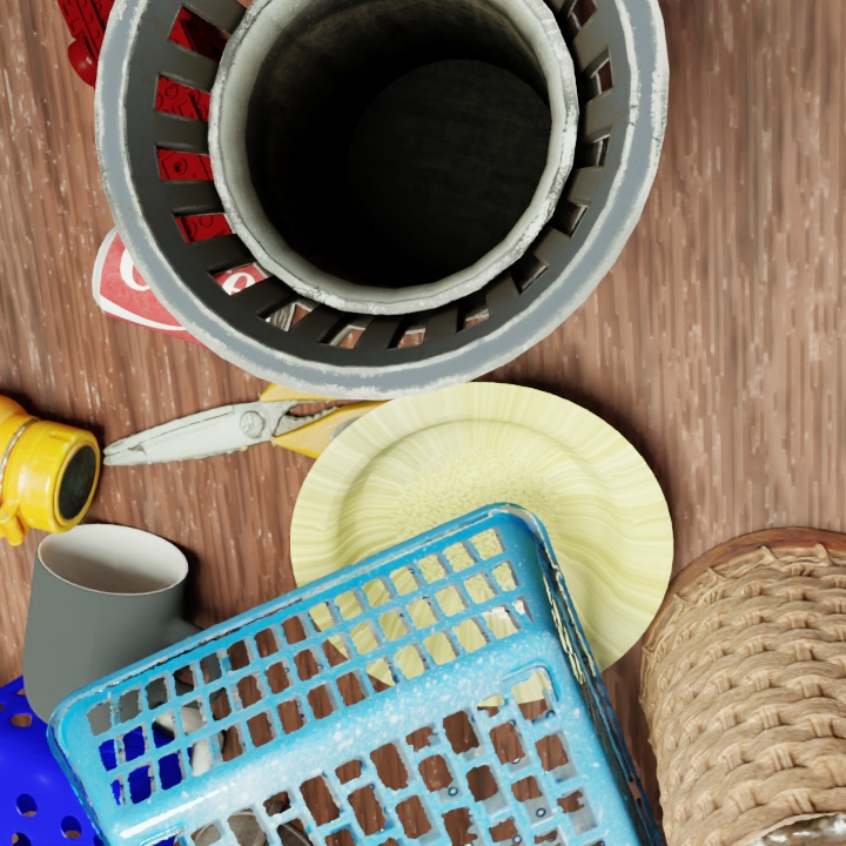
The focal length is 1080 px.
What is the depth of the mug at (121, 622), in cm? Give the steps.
Edge pixels: (50, 534), (49, 719)
True size ~ 10.4 cm
Size in pixels = sqrt((50 - 49)**2 + (719 - 534)**2) = 185 px
Distance from the camera = focal length * true size / size in pixels = 1080 * 10.4 / 185 = 60.7 cm
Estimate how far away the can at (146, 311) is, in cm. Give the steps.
Edge pixels: (102, 239), (265, 279)
True size ~ 8.7 cm
Size in pixels = sqrt((265 - 102)**2 + (279 - 239)**2) = 168 px
Distance from the camera = focal length * true size / size in pixels = 1080 * 8.7 / 168 = 55.9 cm
